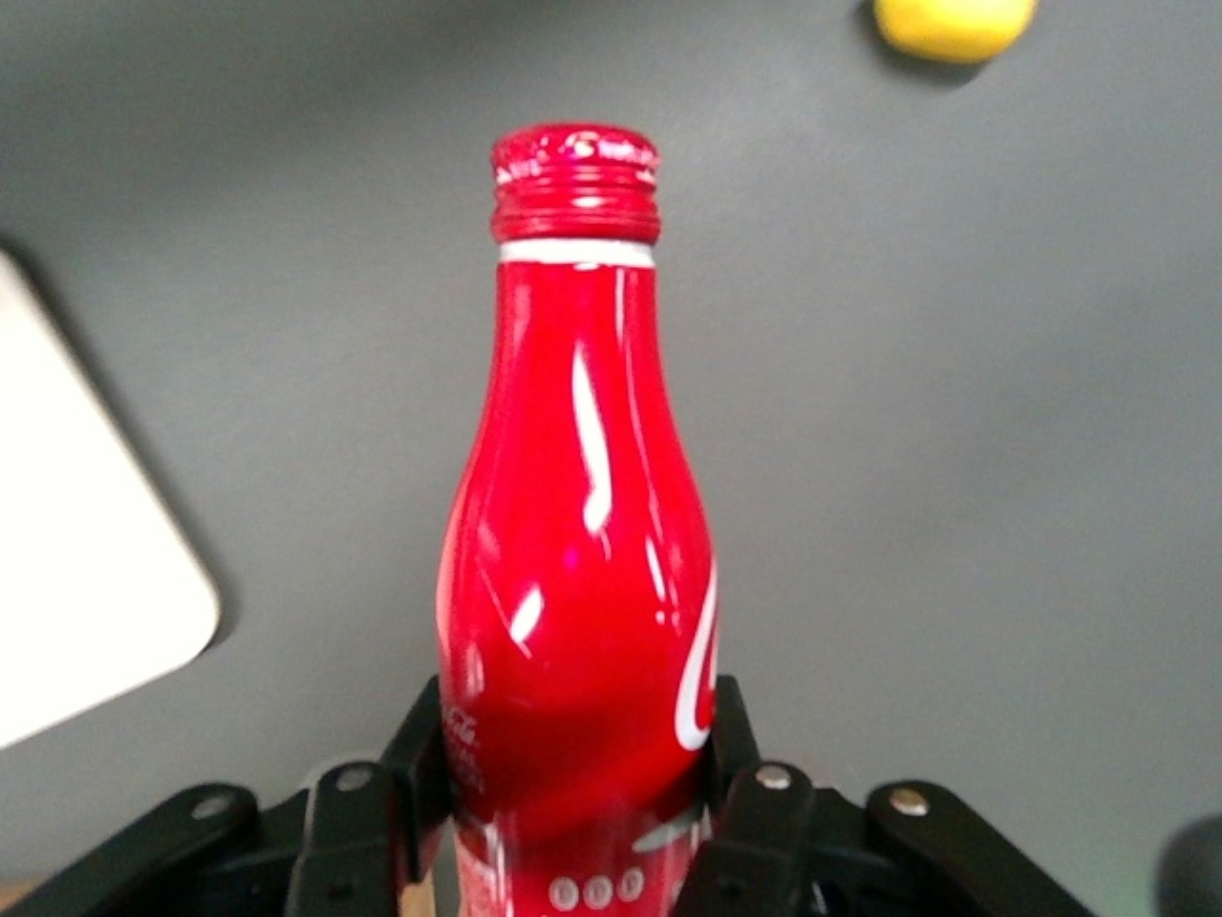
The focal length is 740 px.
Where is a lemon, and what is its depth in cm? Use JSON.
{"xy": [940, 29], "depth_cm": 37.9}
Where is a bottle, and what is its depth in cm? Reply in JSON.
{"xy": [579, 572], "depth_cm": 11.1}
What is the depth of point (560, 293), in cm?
11.2
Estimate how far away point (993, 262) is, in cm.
43.5
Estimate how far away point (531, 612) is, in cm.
11.1
